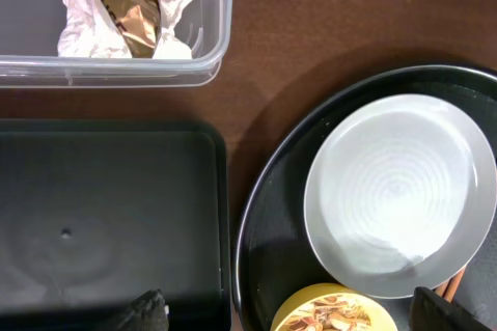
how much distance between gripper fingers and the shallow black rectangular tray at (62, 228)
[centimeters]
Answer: 25.4
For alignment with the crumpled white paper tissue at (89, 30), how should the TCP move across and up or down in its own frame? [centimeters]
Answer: left: 14.7, up: 6.8
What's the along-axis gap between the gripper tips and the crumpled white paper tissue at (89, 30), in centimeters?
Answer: 19.7
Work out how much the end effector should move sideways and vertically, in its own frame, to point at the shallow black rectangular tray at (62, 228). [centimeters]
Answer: left: 18.5, down: 7.6
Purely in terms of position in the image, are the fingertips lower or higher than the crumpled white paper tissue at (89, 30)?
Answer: lower
